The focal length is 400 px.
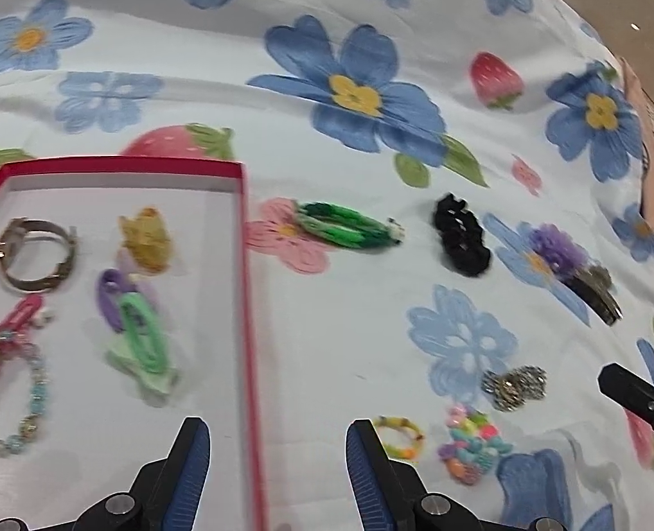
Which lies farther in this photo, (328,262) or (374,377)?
(328,262)

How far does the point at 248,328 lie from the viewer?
202 mm

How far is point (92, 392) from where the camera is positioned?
0.564 feet

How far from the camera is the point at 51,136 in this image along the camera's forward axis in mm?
306

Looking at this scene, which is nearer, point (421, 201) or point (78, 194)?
point (78, 194)

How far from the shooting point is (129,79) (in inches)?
13.79

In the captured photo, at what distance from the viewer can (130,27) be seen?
38.0 cm

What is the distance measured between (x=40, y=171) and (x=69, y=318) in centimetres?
15.4

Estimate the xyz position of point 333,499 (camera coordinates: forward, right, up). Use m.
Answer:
(0.171, 0.006, -0.114)

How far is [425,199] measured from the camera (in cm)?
40.0

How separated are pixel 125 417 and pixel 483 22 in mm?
716

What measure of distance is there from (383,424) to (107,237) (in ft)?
0.727

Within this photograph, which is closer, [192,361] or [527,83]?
[192,361]

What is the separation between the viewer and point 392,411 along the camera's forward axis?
222 mm

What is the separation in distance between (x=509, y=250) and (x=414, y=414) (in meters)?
0.264

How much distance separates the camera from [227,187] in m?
0.315

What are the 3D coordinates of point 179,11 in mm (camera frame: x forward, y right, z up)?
(397, -166, 326)

